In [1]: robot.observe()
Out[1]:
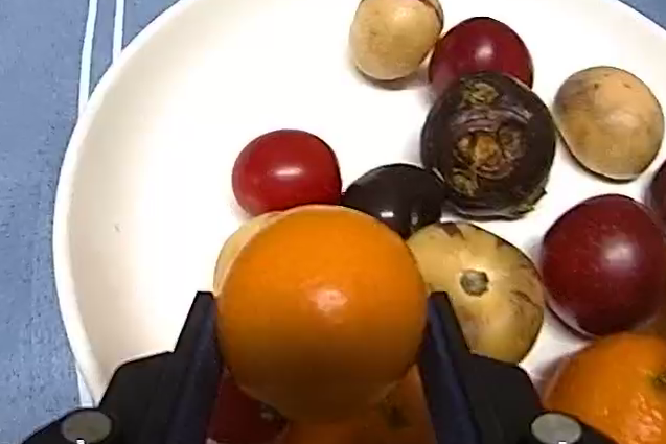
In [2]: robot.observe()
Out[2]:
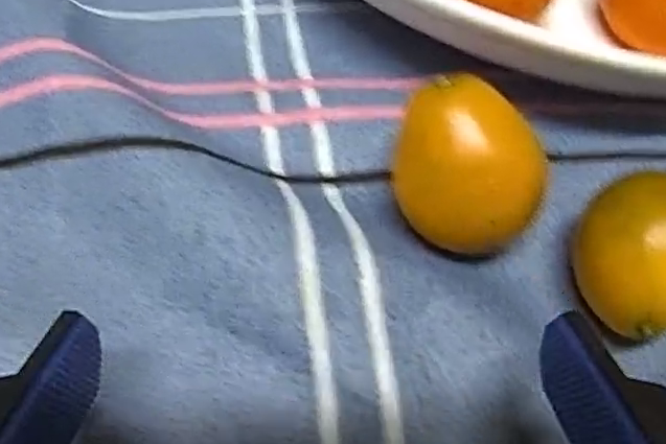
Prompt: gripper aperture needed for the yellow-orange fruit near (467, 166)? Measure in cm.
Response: 3.9

